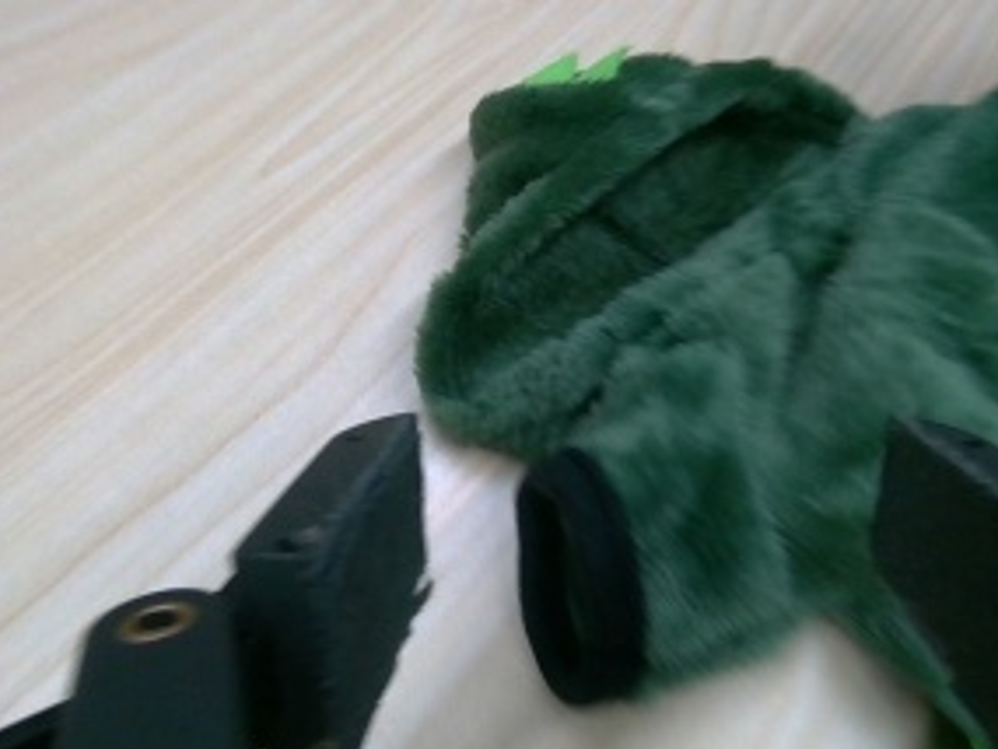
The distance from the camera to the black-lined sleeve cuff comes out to 137 mm.
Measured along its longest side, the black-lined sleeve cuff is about 47 mm.
